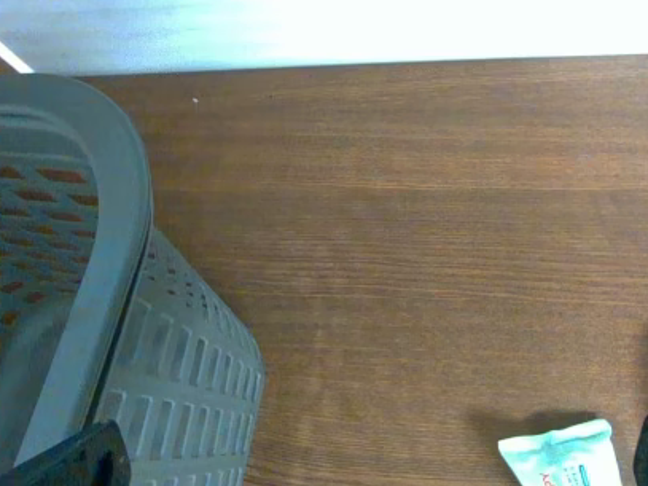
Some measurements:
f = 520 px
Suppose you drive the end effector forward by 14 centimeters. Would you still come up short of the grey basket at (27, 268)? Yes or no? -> yes
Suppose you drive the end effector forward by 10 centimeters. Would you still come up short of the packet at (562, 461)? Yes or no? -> yes
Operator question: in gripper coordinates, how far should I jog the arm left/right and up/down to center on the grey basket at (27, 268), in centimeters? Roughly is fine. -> Shift 29 centimeters left and 12 centimeters down.
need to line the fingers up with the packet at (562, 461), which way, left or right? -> I'd say right.
